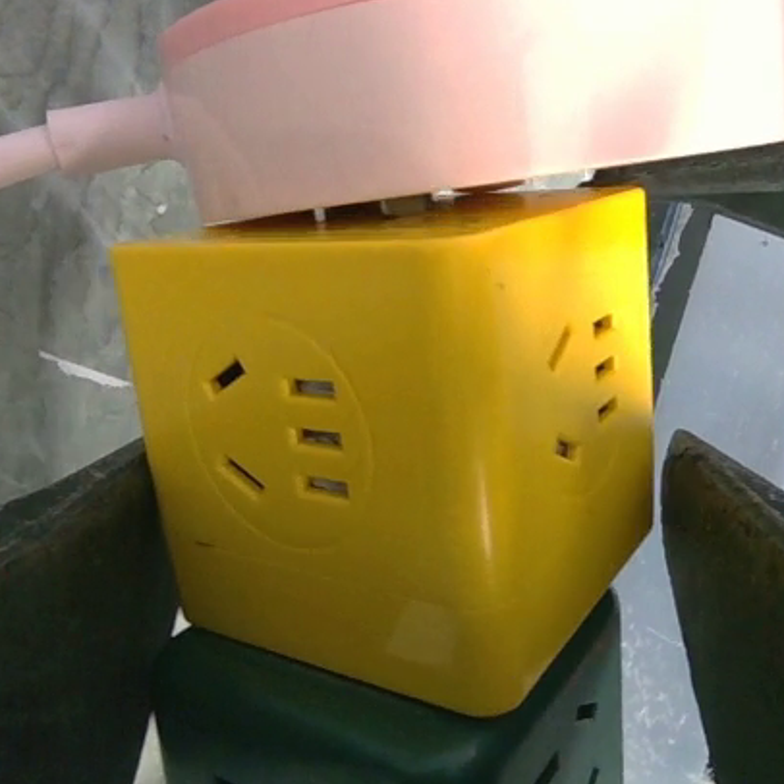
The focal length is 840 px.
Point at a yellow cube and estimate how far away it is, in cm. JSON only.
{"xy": [392, 364], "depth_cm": 9.0}
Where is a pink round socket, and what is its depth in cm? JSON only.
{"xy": [489, 58], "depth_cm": 9.5}
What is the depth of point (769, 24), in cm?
11.5
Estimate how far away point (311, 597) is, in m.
0.104
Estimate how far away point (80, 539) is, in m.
0.101
